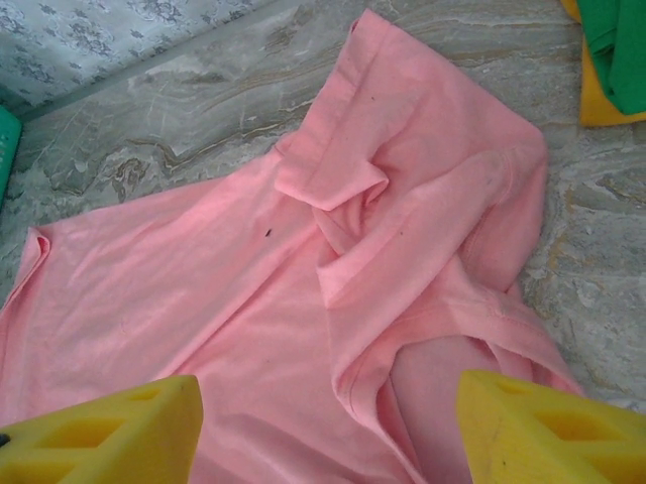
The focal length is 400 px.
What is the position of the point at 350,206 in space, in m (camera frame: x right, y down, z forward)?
(0.017, -0.023, 0.254)

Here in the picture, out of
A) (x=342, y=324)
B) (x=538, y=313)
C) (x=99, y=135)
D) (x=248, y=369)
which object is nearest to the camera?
(x=538, y=313)

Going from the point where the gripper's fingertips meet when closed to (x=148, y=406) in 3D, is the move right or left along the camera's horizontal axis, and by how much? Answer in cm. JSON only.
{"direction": "left", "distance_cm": 3.5}

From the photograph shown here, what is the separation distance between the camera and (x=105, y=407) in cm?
7.4

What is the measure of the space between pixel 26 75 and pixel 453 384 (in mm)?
629

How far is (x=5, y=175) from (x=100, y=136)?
0.184 meters

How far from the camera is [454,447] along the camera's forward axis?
205 mm

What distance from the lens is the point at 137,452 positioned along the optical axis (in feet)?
0.215

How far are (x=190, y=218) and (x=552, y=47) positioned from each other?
0.962ft

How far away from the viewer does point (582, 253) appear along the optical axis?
20.2 centimetres

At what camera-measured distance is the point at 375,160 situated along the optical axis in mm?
255

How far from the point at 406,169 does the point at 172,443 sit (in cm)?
21.2

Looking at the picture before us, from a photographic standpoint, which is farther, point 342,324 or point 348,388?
point 342,324

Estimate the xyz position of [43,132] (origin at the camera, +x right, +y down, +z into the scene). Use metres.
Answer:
(-0.374, -0.147, 0.520)

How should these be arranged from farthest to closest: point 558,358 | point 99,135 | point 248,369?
point 99,135 → point 248,369 → point 558,358

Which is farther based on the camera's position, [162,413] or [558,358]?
[558,358]

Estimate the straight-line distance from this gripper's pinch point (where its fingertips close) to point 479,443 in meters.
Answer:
0.034

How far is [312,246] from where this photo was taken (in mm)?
280

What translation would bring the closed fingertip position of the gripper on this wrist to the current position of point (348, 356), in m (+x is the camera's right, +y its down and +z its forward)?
(0.013, 0.033, 0.141)

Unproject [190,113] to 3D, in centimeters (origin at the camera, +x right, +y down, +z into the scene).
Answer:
(-13.2, -12.7, 38.7)

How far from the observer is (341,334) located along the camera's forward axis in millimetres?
246

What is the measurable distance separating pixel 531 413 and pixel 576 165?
19.2cm

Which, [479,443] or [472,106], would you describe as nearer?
[479,443]

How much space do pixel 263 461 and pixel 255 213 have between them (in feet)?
0.570

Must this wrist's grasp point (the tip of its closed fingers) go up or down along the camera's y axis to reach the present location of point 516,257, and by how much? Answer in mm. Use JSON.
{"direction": "up", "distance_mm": 27}

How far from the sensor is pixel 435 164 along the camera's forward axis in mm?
251

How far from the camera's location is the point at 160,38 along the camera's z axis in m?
0.451
